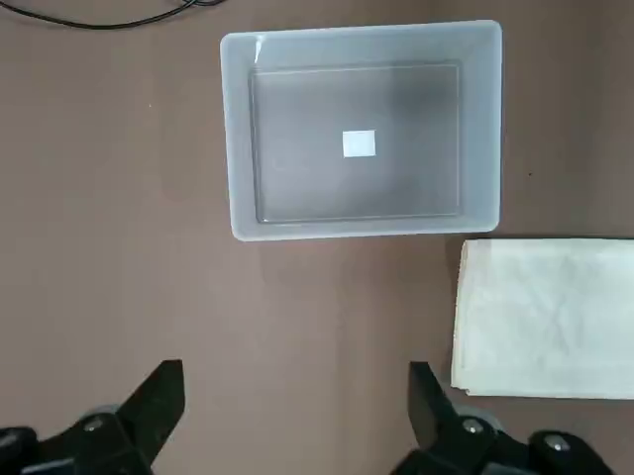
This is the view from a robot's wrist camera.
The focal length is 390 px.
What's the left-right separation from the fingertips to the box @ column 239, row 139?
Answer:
10 cm left.
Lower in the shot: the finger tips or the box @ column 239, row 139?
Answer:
The finger tips are lower in the shot.
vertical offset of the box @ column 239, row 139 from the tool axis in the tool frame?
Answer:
It's 14 cm up in the gripper's frame.
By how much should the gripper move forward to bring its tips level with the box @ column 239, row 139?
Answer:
Estimated 35 cm.
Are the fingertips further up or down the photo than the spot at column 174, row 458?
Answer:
The fingertips are further up in the photo.
